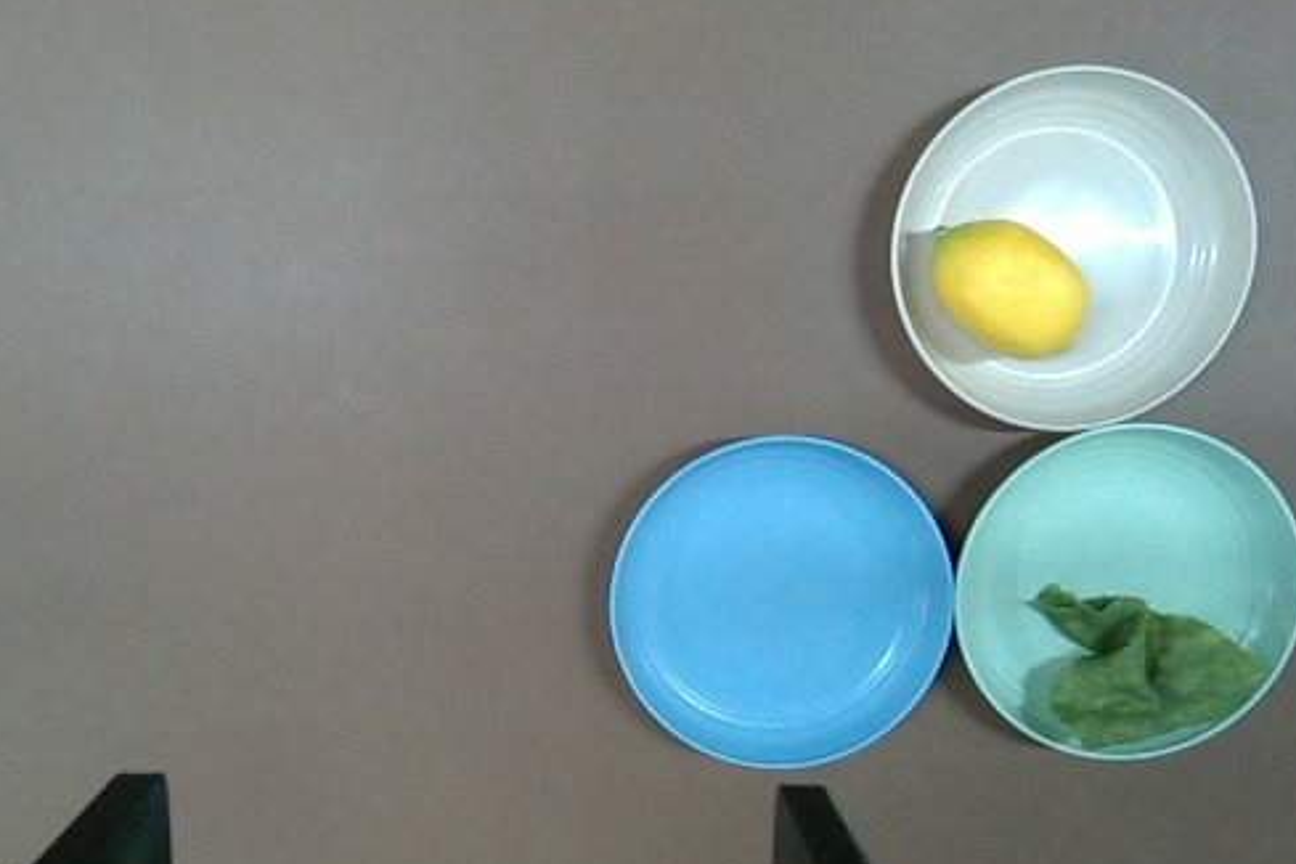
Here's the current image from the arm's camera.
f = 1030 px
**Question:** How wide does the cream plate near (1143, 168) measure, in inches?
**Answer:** About 7.8in

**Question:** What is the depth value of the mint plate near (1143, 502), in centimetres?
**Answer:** About 59.5cm

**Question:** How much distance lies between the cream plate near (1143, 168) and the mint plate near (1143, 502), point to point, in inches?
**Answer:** About 7.5in

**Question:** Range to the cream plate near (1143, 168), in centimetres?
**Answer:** About 56.9cm

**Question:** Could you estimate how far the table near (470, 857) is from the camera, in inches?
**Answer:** About 25.5in

